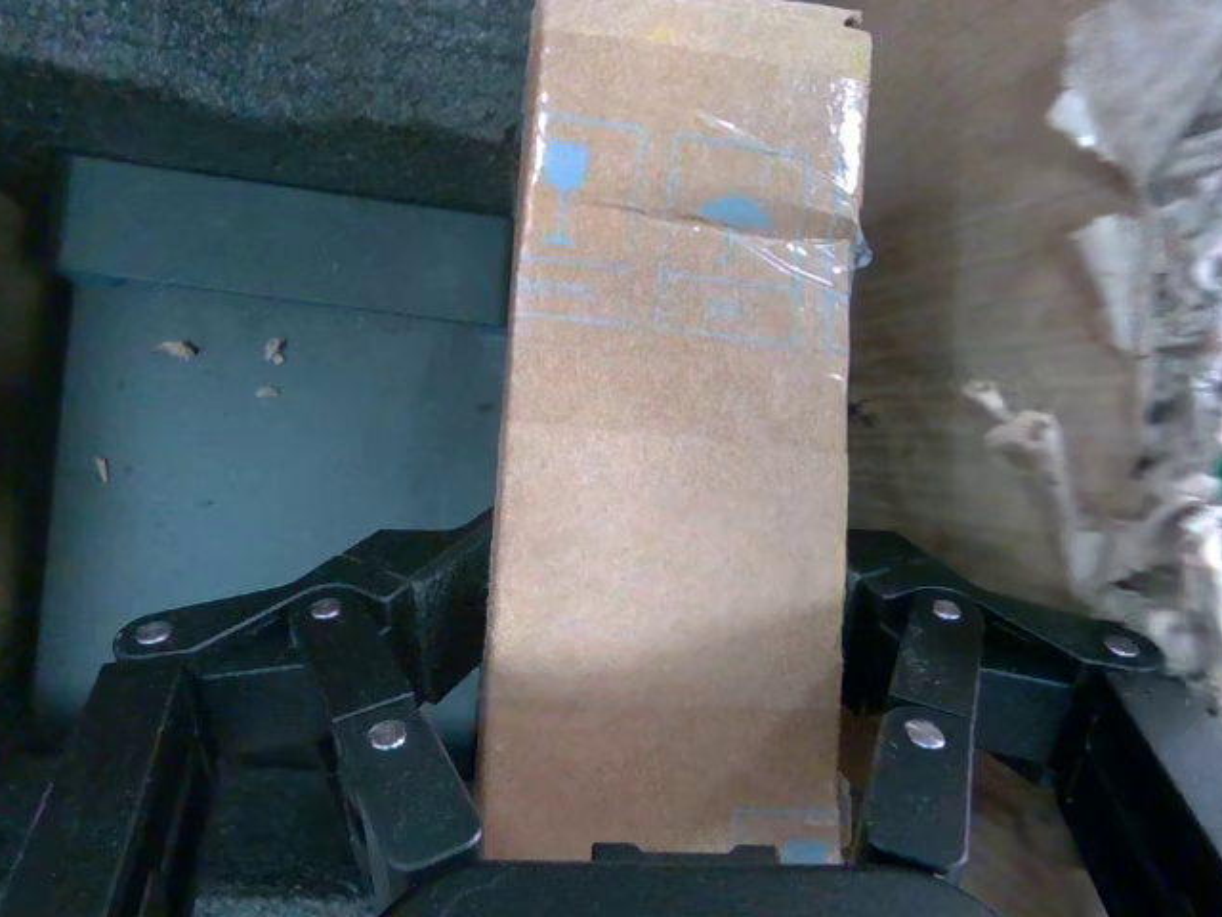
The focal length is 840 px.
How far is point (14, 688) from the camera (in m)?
0.308
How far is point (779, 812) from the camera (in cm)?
11.8
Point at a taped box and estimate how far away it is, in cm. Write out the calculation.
Position in the image: (678, 421)
Edges: (505, 424), (845, 437)
Size in pixels = √((845 − 505)² + (437 − 424)²) = 340 px
True size ≈ 5.0 cm
Depth = focal length × true size ÷ size in pixels = 840 × 5.0 ÷ 340 = 12.4 cm
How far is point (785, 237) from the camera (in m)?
0.124
